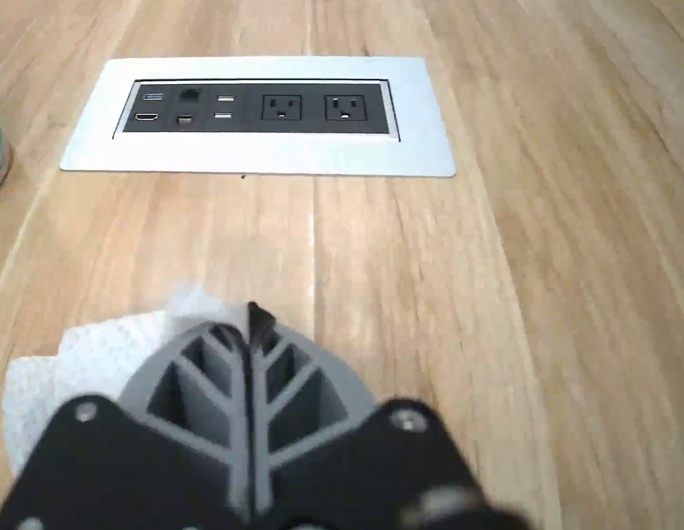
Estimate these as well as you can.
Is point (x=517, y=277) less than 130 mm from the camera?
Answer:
no
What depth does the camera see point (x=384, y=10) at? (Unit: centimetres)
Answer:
~38.0 cm
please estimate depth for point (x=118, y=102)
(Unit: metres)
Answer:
~0.291 m
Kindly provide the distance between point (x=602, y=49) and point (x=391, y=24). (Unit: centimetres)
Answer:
~18.0 cm
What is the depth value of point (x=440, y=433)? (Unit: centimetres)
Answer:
~7.9 cm
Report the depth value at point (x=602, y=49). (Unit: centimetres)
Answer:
~37.4 cm
